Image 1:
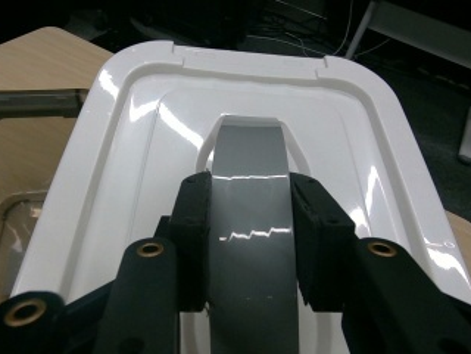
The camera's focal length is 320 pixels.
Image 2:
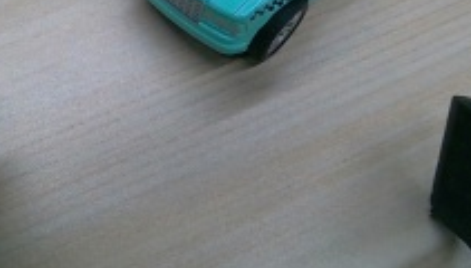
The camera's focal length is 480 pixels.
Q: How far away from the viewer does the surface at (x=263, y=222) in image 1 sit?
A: The distance from the camera to the surface at (x=263, y=222) in image 1 is 0.09 meters.
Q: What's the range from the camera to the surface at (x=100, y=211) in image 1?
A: The camera is separated from the surface at (x=100, y=211) in image 1 by 0.13 meters.
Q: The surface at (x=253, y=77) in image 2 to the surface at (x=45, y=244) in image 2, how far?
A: The vector from the surface at (x=253, y=77) in image 2 to the surface at (x=45, y=244) in image 2 has a length of 0.06 meters.
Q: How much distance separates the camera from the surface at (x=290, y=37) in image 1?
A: Relative to the camera, the surface at (x=290, y=37) in image 1 sits at a depth of 2.11 meters.
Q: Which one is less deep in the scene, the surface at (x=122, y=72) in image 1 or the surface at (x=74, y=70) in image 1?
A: Out of the surface at (x=122, y=72) in image 1 and the surface at (x=74, y=70) in image 1, closest to the camera is the surface at (x=122, y=72) in image 1.
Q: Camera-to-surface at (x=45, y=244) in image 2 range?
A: The distance between the lens and the surface at (x=45, y=244) in image 2 is 0.10 meters.
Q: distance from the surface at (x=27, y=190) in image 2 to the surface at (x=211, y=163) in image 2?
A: The surface at (x=211, y=163) in image 2 lies at a distance from the surface at (x=27, y=190) in image 2 of about 0.04 meters.
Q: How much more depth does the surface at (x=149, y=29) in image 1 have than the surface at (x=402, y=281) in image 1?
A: The range offset of the surface at (x=149, y=29) in image 1 beyond the surface at (x=402, y=281) in image 1 is 1.74 meters.
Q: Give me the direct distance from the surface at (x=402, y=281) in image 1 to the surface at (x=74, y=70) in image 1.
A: From the surface at (x=402, y=281) in image 1 to the surface at (x=74, y=70) in image 1 it is 0.59 meters.
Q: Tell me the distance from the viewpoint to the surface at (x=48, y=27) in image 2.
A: The camera's distance to the surface at (x=48, y=27) in image 2 comes out to 0.11 meters.
